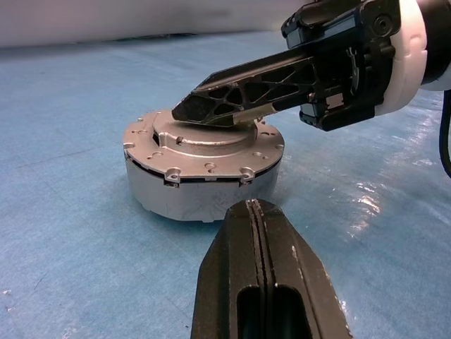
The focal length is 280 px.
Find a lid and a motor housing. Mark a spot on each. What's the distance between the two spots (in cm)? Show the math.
Lid: at (204, 145), depth ≈ 13.7 cm
Motor housing: at (201, 190), depth ≈ 13.3 cm
Difference in the image plane ≈ 2.2 cm
Depth difference = 13.7 - 13.3 = 0.4 cm
Total distance = √(difference in the image plane² + depth difference²) = √(2.2² + 0.4²) = 2.2 cm
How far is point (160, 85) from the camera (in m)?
0.351
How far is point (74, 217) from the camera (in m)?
0.158
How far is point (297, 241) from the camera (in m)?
0.072
